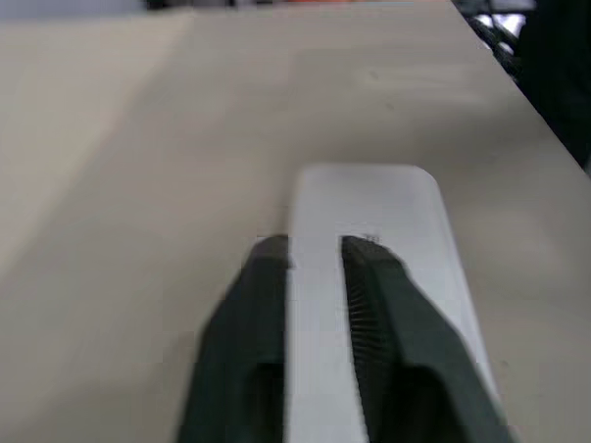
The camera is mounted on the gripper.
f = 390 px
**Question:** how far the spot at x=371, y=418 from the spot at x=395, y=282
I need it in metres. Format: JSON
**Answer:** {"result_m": 0.025}

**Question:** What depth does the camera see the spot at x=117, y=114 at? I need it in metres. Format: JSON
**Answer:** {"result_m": 0.401}

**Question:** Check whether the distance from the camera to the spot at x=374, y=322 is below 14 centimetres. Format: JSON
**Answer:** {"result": true}

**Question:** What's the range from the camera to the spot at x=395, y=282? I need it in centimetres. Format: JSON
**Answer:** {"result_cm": 7.3}

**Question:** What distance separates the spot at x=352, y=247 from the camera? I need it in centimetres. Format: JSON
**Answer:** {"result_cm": 8.7}

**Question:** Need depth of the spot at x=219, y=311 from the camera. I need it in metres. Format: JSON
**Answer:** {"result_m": 0.069}

